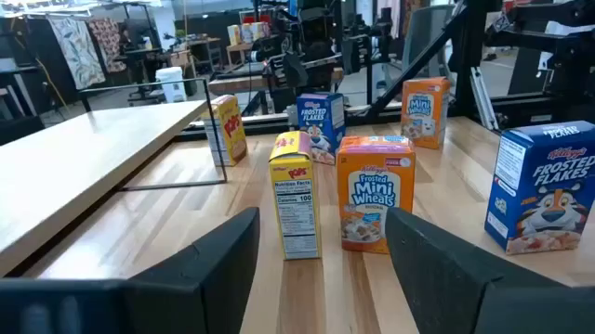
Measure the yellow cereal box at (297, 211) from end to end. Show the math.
Actual size ≈ 13.9 cm
Edges: (286, 133), (304, 258)
Size in pixels = sqrt((304 - 286)^2 + (258 - 133)^2) = 126 px
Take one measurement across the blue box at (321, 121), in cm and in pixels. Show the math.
Actual size ≈ 12.7 cm
Edges: (319, 93), (325, 162)
Size in pixels = sqrt((325 - 319)^2 + (162 - 93)^2) = 69 px
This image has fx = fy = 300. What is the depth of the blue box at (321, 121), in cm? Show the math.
Distance = focal length * actual size / size in pixels = 300 * 12.7 / 69 = 55.2 cm
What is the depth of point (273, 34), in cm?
175.6
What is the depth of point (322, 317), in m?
0.266
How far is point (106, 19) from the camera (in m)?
3.917
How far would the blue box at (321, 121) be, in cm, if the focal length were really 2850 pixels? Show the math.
Distance = focal length * actual size / size in pixels = 2850 * 12.7 / 69 = 524.6 cm
